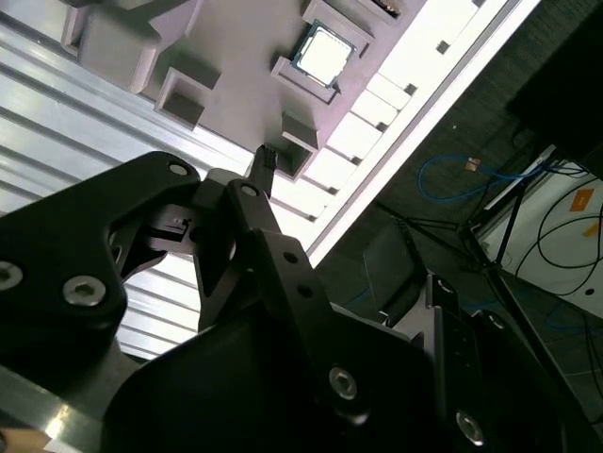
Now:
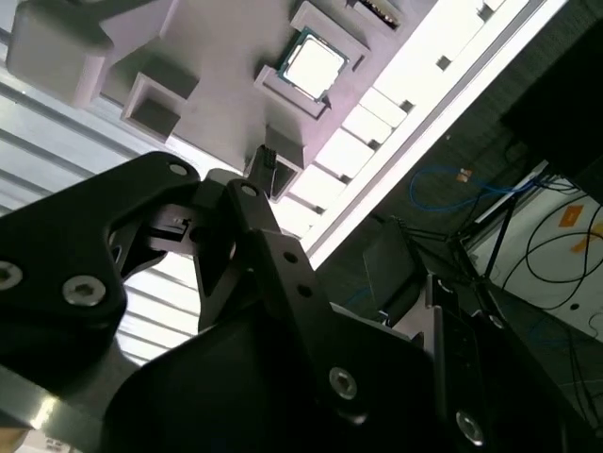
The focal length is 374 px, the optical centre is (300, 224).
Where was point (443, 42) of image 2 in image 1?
[441, 28]
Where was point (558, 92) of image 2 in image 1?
[563, 76]
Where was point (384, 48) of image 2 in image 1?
[388, 36]
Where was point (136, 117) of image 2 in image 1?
[167, 108]
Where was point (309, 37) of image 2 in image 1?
[319, 29]
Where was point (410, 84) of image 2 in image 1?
[413, 68]
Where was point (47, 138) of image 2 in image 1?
[85, 132]
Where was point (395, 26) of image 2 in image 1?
[396, 15]
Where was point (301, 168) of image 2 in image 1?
[316, 149]
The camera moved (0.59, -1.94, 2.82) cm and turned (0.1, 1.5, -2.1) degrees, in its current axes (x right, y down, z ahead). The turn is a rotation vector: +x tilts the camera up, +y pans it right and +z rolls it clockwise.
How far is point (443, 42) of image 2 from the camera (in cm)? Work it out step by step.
Match in image 1: (441, 28)
Lens distortion: small
With the camera's turn undone = (441, 28) rotated by (-0.1, -1.5, 2.1) degrees = (437, 36)
Shift in x = 437 - 443 = -6 px, too small to triangulate
Estimated depth ≈ 26.8 cm
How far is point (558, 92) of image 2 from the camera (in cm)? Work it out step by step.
Match in image 1: (563, 76)
Lens distortion: small
With the camera's turn undone = (563, 76) rotated by (-0.1, -1.5, 2.1) degrees = (554, 89)
Shift in x = 554 - 558 = -4 px, too small to triangulate
Estimated depth ≈ 106.0 cm
